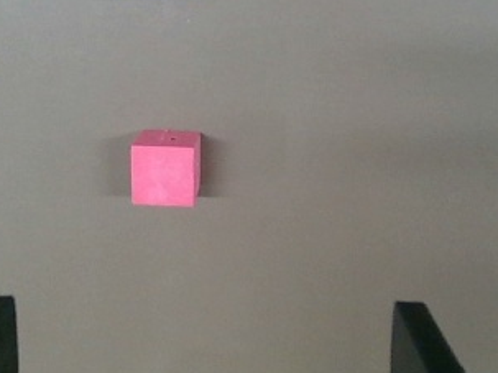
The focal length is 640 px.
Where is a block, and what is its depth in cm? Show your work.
Pixel: (165, 155)
Endpoints: (166, 130), (166, 204)
Span in pixels = 204 − 130 = 74 px
Actual span ≈ 7.4 cm
Distance = focal length × actual span ÷ span in pixels = 640 × 7.4 ÷ 74 = 64.0 cm
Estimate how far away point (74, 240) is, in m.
0.682
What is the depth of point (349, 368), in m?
0.700
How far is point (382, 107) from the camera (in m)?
0.646
